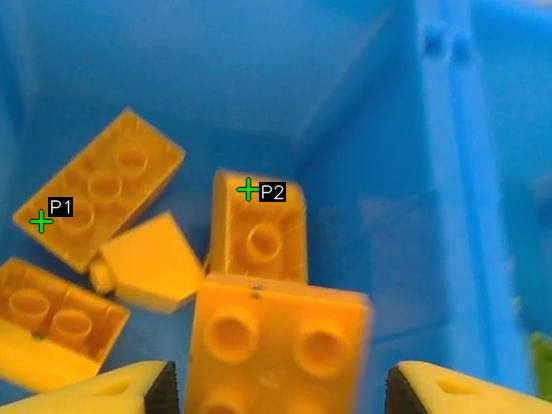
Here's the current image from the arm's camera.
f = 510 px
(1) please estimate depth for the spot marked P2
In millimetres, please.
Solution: 197 millimetres
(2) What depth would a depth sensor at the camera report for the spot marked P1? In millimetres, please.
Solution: 186 millimetres
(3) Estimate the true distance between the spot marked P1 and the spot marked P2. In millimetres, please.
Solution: 78 millimetres
